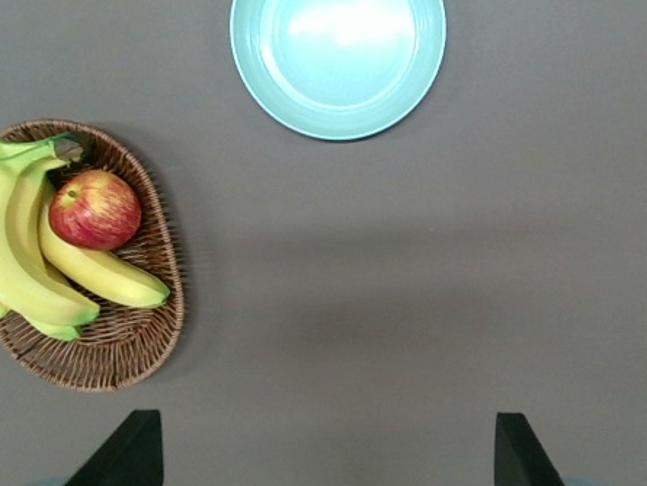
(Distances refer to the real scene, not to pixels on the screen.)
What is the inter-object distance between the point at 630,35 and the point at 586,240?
201 mm

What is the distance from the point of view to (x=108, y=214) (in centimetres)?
53.4

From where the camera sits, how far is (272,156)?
0.56 metres

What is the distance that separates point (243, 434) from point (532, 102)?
46.2cm

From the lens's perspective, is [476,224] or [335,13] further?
[476,224]

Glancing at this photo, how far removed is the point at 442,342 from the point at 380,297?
0.268 feet

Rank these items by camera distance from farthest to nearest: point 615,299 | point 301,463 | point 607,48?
point 301,463 > point 615,299 > point 607,48

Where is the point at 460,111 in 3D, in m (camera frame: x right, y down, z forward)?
(0.133, -0.127, 0.530)

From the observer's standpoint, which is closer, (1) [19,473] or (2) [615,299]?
(2) [615,299]

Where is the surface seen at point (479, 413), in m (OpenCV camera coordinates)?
(0.167, 0.183, 0.602)

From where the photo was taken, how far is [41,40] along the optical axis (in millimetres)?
556

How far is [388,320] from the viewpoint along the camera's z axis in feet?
1.93

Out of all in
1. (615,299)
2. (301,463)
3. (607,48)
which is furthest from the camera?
(301,463)

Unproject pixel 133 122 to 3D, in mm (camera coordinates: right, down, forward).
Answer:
(-187, -119, 566)

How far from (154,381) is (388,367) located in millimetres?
253

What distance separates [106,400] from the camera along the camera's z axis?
2.107 ft

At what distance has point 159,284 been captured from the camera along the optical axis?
1.890ft

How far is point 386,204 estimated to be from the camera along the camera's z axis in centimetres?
55.9

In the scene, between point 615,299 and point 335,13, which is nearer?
point 335,13

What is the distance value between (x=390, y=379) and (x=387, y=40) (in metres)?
0.34

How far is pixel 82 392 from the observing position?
2.109ft

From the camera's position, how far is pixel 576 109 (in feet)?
1.70

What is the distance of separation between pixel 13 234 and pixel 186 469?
317 millimetres
